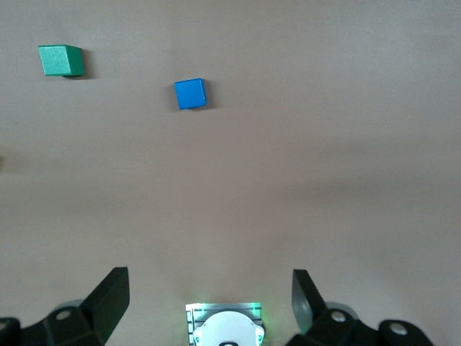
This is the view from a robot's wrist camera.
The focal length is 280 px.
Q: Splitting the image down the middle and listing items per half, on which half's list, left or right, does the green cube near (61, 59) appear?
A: left
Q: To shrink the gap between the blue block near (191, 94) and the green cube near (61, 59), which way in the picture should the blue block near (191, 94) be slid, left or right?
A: left
